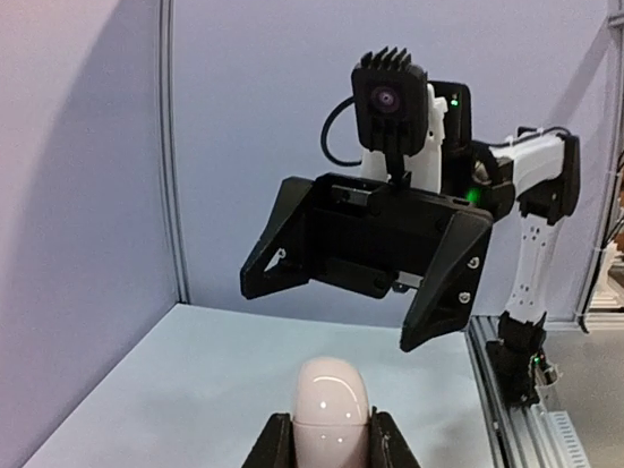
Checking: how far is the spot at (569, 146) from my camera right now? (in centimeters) Its depth is about 42.7 centimeters.
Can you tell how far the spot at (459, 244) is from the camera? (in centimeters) The depth is 17.3 centimeters.
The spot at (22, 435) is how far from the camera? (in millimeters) Estimated at 427 millimeters.
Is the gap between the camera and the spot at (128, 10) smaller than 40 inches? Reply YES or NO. YES
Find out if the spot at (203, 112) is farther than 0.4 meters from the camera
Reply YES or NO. YES
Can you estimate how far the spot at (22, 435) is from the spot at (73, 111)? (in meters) Roughly 0.535 meters in a straight line.
